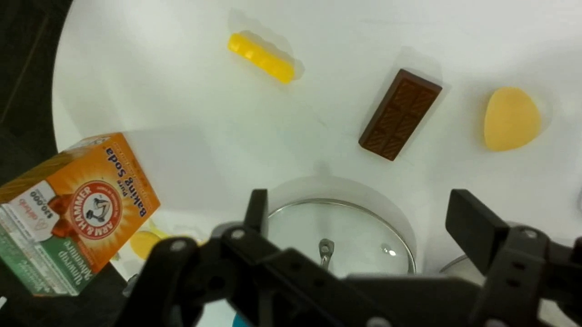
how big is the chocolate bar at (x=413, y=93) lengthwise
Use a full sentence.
Taking its longest dimension, the chocolate bar at (x=413, y=93) measures about 0.066 metres.
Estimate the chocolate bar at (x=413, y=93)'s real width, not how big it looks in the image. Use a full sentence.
In reality, the chocolate bar at (x=413, y=93) is 0.032 metres wide.
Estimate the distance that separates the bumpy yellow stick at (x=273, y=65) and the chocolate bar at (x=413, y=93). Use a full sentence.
The chocolate bar at (x=413, y=93) lies at a distance from the bumpy yellow stick at (x=273, y=65) of about 0.105 metres.
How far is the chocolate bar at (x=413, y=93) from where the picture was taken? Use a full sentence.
The depth of the chocolate bar at (x=413, y=93) is 0.241 metres.
